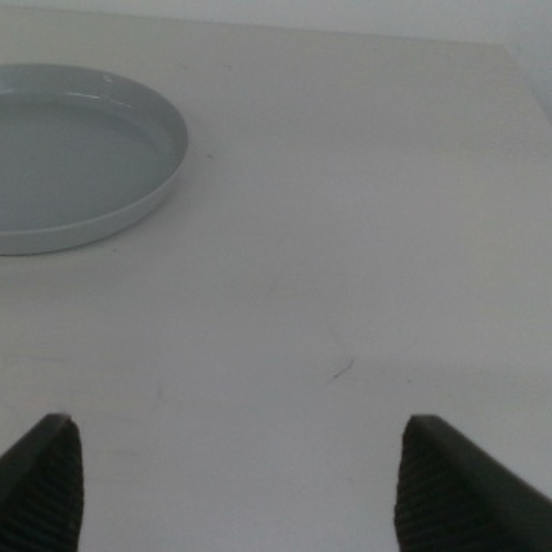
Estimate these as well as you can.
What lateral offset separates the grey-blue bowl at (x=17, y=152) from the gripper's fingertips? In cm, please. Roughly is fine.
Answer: left 12 cm
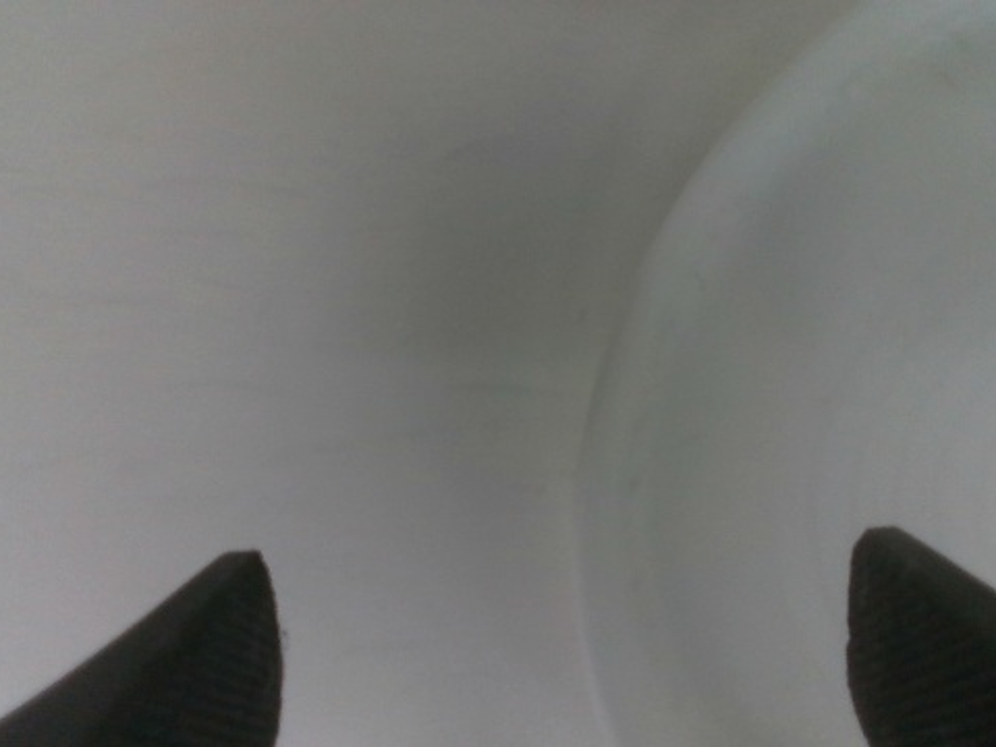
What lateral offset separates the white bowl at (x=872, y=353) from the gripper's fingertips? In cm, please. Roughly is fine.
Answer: right 5 cm
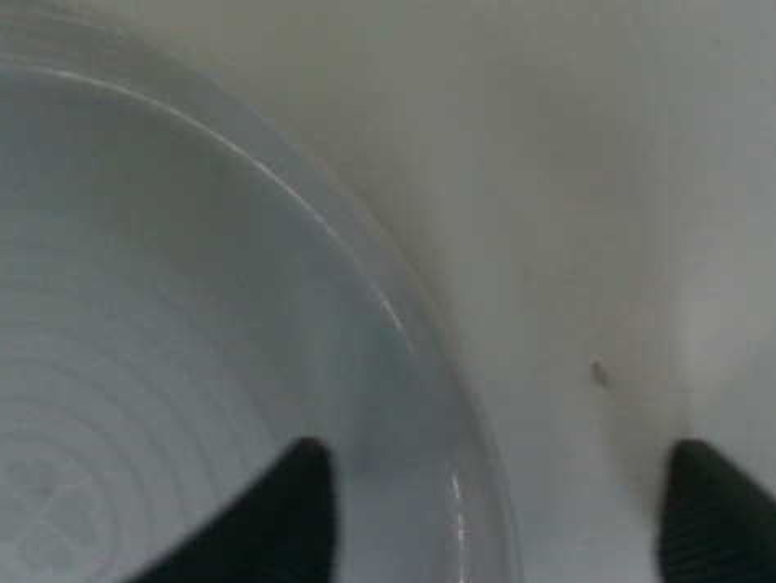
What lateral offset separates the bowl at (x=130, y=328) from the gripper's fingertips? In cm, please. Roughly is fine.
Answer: left 7 cm
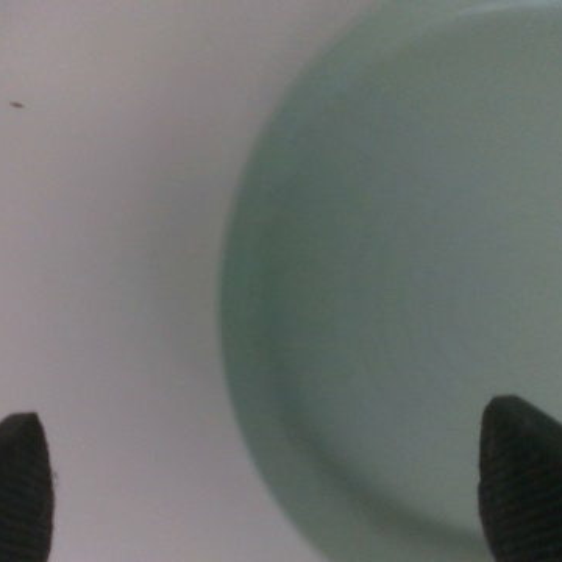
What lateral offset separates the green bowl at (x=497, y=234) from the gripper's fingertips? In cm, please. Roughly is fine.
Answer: right 7 cm
